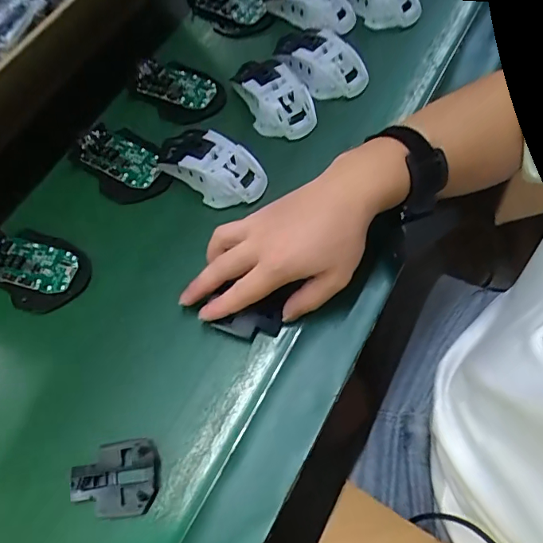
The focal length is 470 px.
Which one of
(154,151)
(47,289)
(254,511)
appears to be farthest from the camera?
(154,151)

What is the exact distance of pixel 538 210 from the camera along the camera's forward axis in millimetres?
856

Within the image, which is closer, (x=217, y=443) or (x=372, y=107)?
(x=217, y=443)

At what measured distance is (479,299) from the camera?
56.2 centimetres

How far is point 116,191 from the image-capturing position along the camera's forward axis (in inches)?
18.78

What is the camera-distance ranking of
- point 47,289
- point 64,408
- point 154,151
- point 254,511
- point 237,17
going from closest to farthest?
point 254,511
point 64,408
point 47,289
point 154,151
point 237,17

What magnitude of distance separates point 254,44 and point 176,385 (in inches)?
15.12

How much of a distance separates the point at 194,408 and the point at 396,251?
0.212 m

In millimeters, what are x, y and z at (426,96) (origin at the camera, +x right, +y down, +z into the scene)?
(172, -194, 521)

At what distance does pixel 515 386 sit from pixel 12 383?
1.338 ft

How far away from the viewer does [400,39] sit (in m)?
0.524

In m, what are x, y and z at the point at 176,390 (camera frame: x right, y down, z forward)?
(-0.080, 0.100, 0.395)

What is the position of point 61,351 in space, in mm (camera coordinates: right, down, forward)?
(-186, 71, 417)

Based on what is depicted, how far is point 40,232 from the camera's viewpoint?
1.545ft

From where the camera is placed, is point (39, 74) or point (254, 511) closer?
point (254, 511)

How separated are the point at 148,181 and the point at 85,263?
0.340ft

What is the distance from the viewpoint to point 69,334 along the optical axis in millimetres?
423

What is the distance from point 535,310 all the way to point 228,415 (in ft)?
0.898

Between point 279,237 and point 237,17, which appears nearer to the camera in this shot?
point 279,237

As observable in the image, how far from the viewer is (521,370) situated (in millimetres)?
352

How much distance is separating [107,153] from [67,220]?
8.5 centimetres

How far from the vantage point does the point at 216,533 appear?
1.141ft

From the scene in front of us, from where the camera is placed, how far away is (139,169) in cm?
48.6
